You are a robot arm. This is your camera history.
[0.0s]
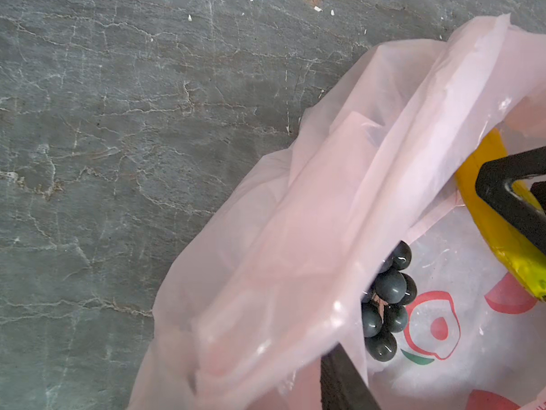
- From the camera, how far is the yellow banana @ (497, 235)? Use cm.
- ~14.0 centimeters
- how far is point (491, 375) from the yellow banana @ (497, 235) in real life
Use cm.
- ~14.4 centimeters
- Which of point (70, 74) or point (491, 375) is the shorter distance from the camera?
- point (70, 74)
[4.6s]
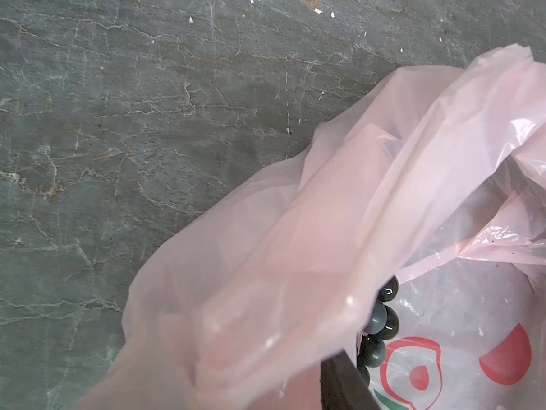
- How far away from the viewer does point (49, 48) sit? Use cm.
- ~17.7 centimeters
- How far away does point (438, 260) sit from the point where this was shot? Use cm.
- ~23.0 centimeters
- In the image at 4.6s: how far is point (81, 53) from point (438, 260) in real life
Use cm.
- ~27.6 centimeters
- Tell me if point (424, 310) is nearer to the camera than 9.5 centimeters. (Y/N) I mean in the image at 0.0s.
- N
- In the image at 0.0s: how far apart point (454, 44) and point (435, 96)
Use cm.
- ~2.5 centimeters
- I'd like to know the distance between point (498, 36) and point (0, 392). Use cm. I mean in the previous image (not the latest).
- ~24.8 centimeters
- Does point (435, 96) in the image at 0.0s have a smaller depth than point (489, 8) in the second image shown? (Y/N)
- Y
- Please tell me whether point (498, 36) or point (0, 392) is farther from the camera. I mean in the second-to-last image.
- point (0, 392)
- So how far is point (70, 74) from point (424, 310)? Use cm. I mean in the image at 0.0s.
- ~26.8 centimeters
